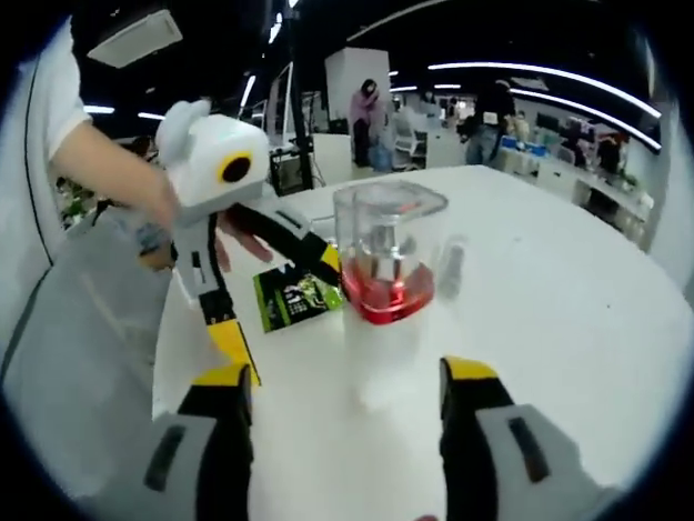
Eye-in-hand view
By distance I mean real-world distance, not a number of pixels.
- line length the spot at pixel <450, 148> to the spot at pixel <520, 288>: 2.651 meters
- depth to the spot at pixel <255, 344>: 0.222 meters
- the spot at pixel <426, 83> depth from viewpoint: 3.612 meters
